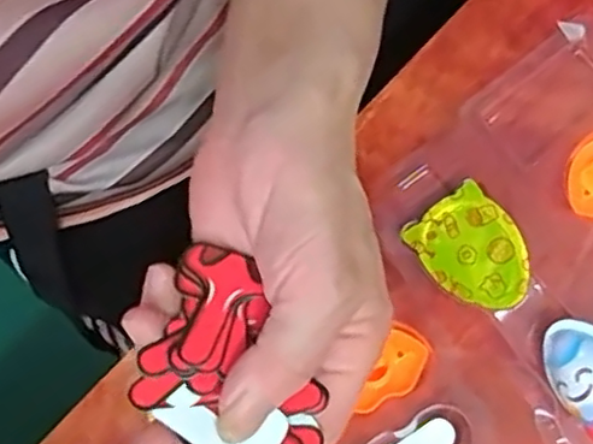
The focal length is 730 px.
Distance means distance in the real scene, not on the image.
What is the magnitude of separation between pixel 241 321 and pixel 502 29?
19.1 centimetres

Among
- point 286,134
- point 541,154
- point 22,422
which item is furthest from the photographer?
point 22,422

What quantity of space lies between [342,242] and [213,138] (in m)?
0.062

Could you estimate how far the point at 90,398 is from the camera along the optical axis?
1.050 ft

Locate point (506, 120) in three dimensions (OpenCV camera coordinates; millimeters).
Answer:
(96, -46, 326)

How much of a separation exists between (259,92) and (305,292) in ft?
0.226

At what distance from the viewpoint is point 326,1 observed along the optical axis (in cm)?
26.1

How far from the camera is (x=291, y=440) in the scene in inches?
9.29

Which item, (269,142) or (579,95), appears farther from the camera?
(579,95)

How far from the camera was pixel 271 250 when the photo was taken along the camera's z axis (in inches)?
9.10

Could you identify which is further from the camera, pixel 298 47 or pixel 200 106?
pixel 200 106

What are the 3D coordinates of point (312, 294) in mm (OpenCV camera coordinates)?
(5, 22, 221)

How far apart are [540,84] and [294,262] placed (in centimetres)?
17.0

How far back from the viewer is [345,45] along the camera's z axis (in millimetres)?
253

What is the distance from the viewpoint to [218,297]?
253 mm

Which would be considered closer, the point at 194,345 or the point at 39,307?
the point at 194,345

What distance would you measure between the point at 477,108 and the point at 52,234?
223 mm

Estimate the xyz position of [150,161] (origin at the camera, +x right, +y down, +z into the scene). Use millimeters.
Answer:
(-71, -29, 375)

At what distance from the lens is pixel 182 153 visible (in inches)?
14.83

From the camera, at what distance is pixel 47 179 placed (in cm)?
36.6

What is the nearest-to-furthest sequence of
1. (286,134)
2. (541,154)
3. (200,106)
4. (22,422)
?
(286,134)
(541,154)
(200,106)
(22,422)

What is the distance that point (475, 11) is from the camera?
0.343 m

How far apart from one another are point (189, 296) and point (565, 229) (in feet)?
0.531
